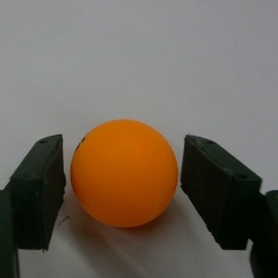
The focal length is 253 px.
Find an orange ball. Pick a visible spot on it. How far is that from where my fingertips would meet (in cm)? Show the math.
Where the fingertips would meet: at (122, 153), depth ≈ 11.2 cm
Orange ball: at (124, 173), depth ≈ 7.6 cm
Forward = object depth − fingertip depth = 7.6 − 11.2 = -3.6 cm
Right of the fingertips ≈ -0.2 cm
Down from the fingertips ≈ 0.4 cm
Total distance = √(forward² + right² + down²) = √((-3.6)² + (-0.2)² + 0.4²) = 3.6 cm
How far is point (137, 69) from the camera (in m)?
0.154
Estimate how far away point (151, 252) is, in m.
0.100
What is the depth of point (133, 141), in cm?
8.0
